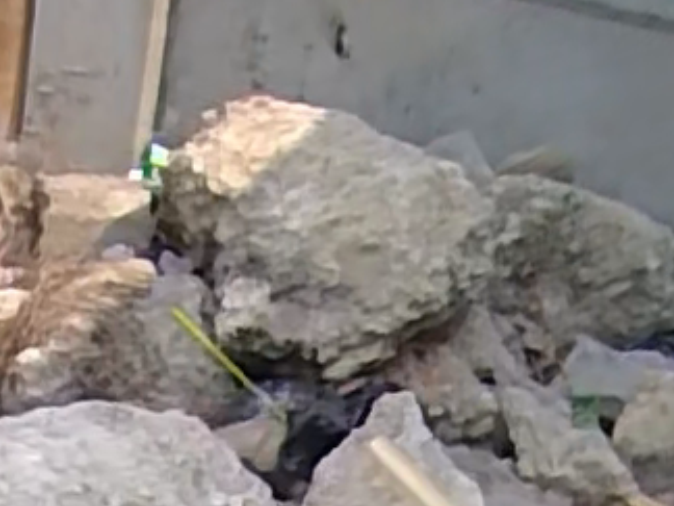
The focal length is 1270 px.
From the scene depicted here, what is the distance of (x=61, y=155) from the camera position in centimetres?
181.9

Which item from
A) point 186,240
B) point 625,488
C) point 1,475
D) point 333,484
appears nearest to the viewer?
point 1,475

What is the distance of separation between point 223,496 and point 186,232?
404mm

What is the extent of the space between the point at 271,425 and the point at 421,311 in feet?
0.61

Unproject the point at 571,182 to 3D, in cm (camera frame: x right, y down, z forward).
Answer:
(29.2, -8.8, 159.0)

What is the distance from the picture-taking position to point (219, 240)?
1.38 m

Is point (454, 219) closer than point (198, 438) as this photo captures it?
No

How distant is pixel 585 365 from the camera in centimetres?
149.0

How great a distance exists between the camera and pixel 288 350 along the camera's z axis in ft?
4.16

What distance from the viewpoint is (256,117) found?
1.42 metres

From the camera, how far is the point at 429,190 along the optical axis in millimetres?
1321

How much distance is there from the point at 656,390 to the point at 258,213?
46.8cm

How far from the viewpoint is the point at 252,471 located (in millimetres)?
1140

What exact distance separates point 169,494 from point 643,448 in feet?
1.80

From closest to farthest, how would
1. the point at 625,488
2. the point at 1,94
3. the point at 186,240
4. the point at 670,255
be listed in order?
the point at 625,488 < the point at 186,240 < the point at 670,255 < the point at 1,94

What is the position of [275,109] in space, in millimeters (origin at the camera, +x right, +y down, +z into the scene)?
(-70, -163, 1443)

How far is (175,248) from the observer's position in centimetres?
143.9

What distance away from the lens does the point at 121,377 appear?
48.56 inches

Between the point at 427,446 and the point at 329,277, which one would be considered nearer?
the point at 427,446

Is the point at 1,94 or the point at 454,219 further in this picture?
the point at 1,94

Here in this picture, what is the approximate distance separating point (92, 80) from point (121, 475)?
0.75 meters

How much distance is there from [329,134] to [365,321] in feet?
0.73

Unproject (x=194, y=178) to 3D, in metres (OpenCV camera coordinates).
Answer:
(-0.153, -0.081, 1.363)
